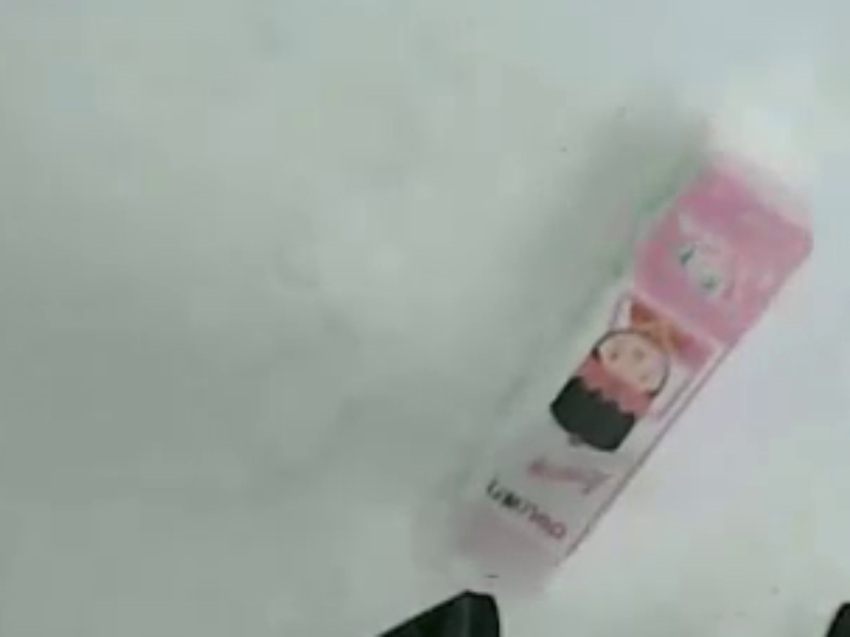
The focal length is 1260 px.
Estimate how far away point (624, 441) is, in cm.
17.4
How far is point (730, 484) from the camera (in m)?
0.186
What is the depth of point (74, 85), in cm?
16.7
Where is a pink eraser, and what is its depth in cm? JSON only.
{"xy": [722, 248], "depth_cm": 16.5}
